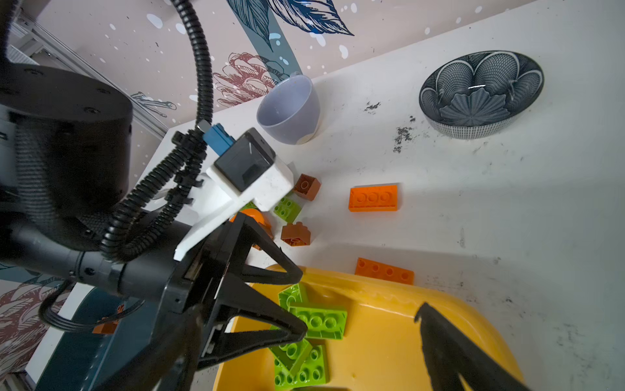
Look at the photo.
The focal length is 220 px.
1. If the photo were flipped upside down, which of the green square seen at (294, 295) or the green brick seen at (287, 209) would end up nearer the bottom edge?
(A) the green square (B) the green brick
(B)
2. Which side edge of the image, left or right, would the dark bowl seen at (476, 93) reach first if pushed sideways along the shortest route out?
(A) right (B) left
(A)
